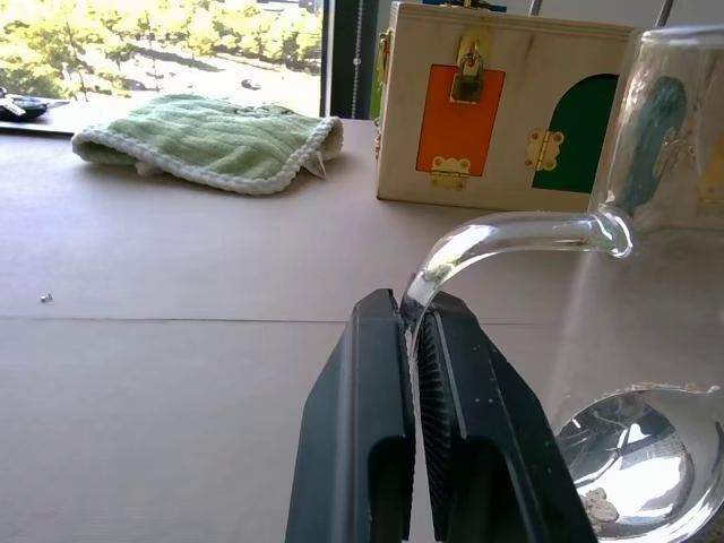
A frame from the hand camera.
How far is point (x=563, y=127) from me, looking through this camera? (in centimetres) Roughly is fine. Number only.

29

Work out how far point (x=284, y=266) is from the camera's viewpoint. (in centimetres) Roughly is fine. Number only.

25

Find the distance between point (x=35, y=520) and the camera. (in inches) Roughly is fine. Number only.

5

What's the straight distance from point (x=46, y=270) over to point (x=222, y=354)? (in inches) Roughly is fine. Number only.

5

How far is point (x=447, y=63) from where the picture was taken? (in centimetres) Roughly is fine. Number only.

27

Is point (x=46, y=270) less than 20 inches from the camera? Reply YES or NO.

YES

